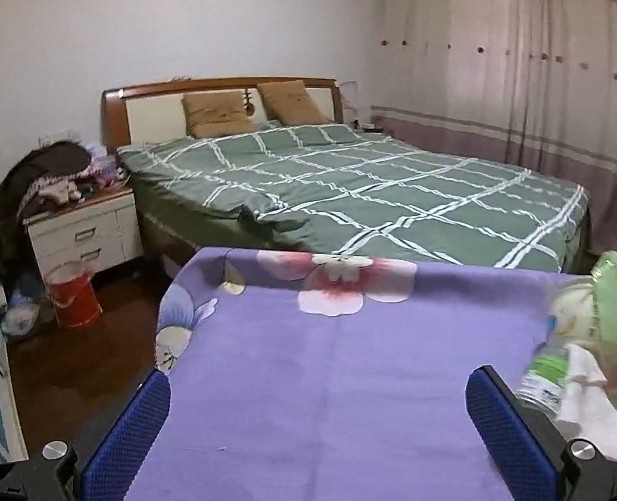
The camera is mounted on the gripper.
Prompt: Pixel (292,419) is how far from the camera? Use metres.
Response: 0.227 m

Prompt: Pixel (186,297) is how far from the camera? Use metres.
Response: 0.373 m

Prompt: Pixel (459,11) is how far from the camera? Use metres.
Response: 2.474 m

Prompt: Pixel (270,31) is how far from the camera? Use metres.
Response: 2.344 m

